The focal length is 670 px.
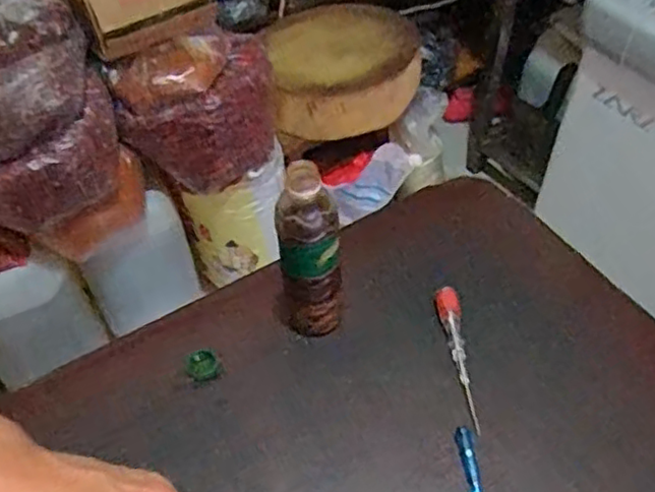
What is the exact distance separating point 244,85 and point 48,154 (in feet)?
1.231

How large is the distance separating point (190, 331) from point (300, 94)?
76.5cm

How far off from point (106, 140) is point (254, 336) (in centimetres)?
53.3

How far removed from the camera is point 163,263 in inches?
51.44

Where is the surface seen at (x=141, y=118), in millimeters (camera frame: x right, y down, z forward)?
(-324, -223, 1161)

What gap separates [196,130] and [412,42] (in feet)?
2.214

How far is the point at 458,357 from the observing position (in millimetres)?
697

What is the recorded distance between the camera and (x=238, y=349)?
703 mm

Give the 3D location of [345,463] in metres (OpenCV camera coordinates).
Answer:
(0.017, 0.206, 0.631)

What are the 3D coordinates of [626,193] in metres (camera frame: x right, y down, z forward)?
(0.544, -0.096, 1.213)

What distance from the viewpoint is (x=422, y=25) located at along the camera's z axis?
201.3 cm

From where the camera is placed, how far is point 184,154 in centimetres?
119.2

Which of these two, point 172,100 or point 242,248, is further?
point 242,248

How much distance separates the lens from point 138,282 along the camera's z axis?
1.300 metres

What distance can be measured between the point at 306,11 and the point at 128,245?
76.8cm

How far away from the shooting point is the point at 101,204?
3.802 feet

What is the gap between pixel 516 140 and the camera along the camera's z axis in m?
1.848

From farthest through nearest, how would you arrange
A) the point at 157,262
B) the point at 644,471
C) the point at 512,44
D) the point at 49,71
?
1. the point at 512,44
2. the point at 157,262
3. the point at 49,71
4. the point at 644,471

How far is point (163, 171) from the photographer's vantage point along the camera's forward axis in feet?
3.957

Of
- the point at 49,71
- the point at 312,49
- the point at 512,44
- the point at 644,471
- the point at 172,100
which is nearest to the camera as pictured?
the point at 644,471

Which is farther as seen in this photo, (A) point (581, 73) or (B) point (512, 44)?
(B) point (512, 44)

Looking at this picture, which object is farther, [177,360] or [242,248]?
[242,248]

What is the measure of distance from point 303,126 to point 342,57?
0.214 m
